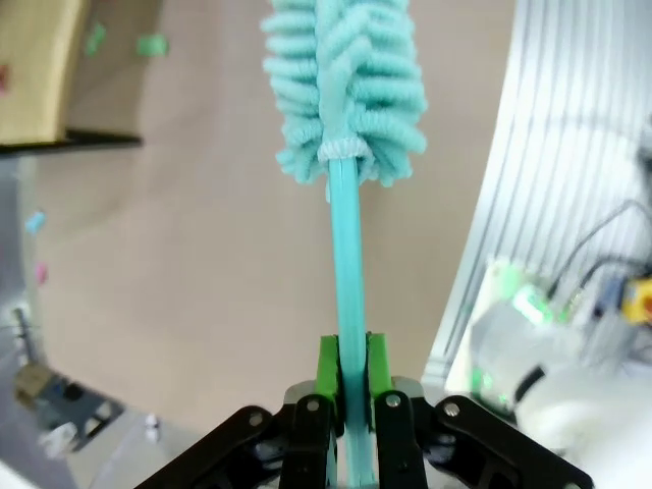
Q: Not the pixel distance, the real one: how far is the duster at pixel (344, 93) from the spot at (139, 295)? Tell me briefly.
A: Approximately 44.0 cm.
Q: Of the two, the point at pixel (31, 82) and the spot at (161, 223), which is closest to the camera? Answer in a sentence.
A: The point at pixel (31, 82) is in front.
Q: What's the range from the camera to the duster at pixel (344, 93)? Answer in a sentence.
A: The duster at pixel (344, 93) sits about 11.2 cm away.
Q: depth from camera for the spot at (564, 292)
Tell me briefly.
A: 50.6 cm or so.
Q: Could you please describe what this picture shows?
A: A black robotic gripper with green fingertips holds a teal fluffy duster by its handle above a plain beige surface, with a ridged silvery panel and some blurry equipment around the edges.
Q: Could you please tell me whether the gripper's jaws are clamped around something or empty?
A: Clamped around a handle
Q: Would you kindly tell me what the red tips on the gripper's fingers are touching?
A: The tips are green, not red; they touch a teal handle.
